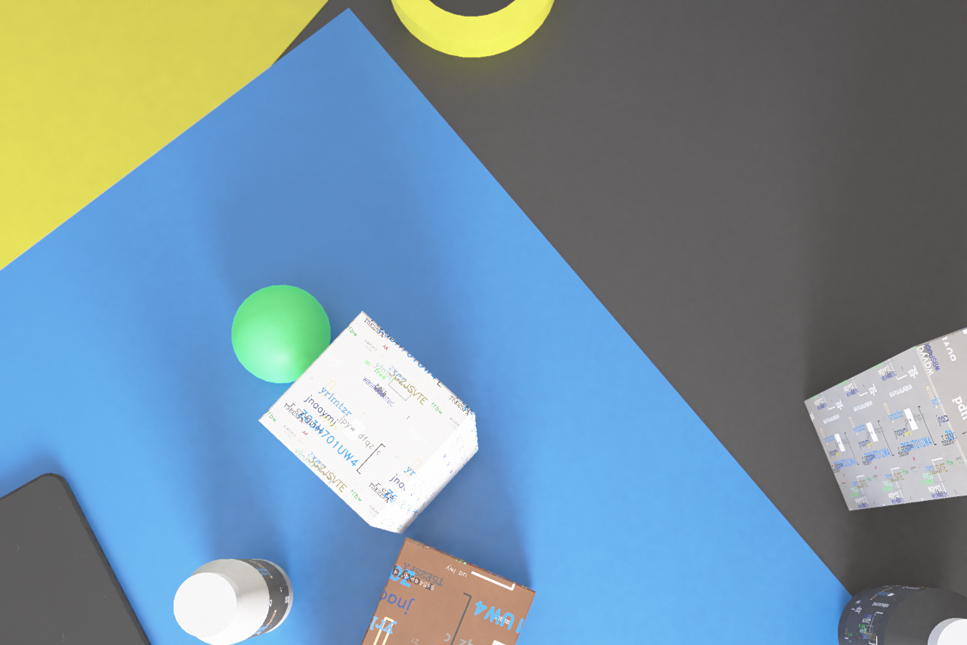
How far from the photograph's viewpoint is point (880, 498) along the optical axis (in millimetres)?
659

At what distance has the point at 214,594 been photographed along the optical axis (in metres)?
0.586

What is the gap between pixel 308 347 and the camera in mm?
694

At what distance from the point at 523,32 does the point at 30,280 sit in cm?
33.8

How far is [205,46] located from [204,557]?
0.889 meters

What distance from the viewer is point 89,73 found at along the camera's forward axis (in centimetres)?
145.3

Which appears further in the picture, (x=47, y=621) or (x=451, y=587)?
(x=47, y=621)

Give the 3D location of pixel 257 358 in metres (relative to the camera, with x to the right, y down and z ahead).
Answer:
(-0.126, 0.020, 0.691)

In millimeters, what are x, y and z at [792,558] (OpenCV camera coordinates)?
(180, 137, 716)

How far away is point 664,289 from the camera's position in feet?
2.452

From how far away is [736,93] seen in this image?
0.771m

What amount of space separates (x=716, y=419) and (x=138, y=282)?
14.10 inches

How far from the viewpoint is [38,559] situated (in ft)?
2.331

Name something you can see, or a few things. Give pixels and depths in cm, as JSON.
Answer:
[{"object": "bottle", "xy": [233, 600], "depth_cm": 58.6}, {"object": "ball", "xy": [279, 333], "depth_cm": 68.6}]

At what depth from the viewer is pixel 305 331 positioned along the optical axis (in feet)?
2.269

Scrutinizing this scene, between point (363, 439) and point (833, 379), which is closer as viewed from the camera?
point (363, 439)

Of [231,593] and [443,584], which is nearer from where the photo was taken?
[231,593]

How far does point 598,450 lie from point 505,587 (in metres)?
0.112
